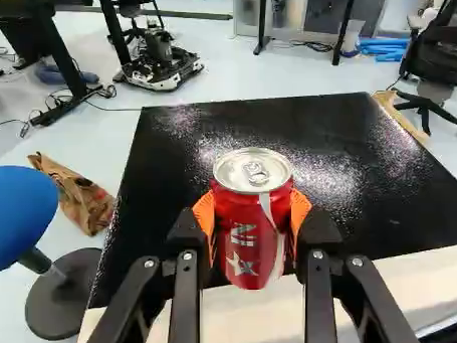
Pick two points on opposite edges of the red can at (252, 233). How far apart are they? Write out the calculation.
Real size ≈ 11.2 cm
Endpoints: (252, 148), (252, 289)
Apparent size = 289 − 148 = 141 px
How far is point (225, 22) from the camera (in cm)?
351.0
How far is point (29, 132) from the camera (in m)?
1.625
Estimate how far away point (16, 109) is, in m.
1.829
